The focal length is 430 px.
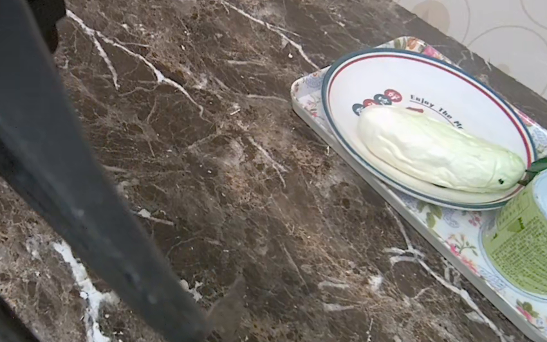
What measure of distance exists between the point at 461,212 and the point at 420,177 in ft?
0.17

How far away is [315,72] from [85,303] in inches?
12.32

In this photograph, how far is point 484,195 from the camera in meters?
0.40

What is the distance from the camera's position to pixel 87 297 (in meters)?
0.27

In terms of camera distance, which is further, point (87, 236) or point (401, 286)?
point (401, 286)

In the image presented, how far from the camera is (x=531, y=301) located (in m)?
0.38

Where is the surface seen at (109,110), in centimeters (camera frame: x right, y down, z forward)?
(-15.3, -5.2, 38.2)

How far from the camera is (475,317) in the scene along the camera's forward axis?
352 mm

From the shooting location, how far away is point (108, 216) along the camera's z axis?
0.07 m

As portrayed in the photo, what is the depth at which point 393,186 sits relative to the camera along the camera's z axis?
381 millimetres

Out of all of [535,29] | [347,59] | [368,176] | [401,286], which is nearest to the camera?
[401,286]

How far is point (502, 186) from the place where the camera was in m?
0.39

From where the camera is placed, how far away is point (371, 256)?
36.1cm

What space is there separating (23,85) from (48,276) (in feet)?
0.82

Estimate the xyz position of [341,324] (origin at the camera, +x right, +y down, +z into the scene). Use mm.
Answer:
(45, 102, 314)

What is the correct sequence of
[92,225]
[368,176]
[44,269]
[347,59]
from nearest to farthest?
[92,225], [44,269], [368,176], [347,59]

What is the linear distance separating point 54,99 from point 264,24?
1.626 ft

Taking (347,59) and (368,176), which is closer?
(368,176)

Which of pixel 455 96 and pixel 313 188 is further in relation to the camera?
pixel 455 96

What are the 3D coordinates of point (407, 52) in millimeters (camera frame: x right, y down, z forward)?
(136, -117, 517)

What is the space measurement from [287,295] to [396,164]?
15.0 centimetres

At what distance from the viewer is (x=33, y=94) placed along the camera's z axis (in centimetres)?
6.4

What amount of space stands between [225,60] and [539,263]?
320 millimetres
